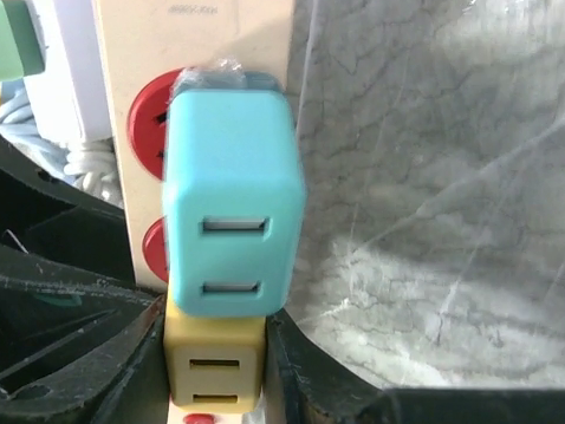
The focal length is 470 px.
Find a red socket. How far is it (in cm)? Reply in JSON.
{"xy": [148, 115], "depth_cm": 12.0}
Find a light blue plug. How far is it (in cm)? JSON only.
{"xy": [234, 193], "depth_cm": 8.4}
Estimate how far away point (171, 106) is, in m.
0.10
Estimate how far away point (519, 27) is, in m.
0.11
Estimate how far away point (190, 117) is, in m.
0.10
